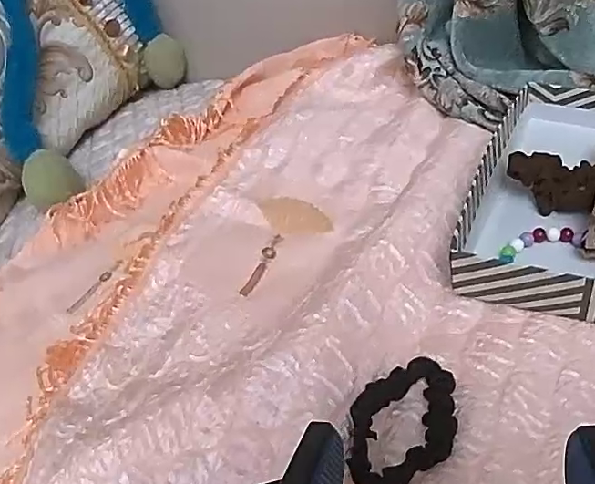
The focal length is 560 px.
<question>Depth of the black scrunchie @ (405, 427) from the viewer?</question>
<answer>Around 10.1 in</answer>
<question>nearer the camera? the peach bedspread @ (186, 349) or the spot at (376, 336)</question>
<answer>The spot at (376, 336)</answer>
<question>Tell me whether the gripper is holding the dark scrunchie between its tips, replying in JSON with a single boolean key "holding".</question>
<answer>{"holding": false}</answer>
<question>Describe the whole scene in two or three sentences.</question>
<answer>A shiny pink and peach cover with orange fringe and a fan-and-tassel design is spread over a soft surface, with a dark scrunchie lying on it near the gripper's tips. At the right is an open box with striped sides holding a string of colourful beads and a dark brown item. Ornate cushioned fabric with blue trim and greenish pom-poms is at the upper left, and a bunched teal patterned fabric is at the upper right.</answer>
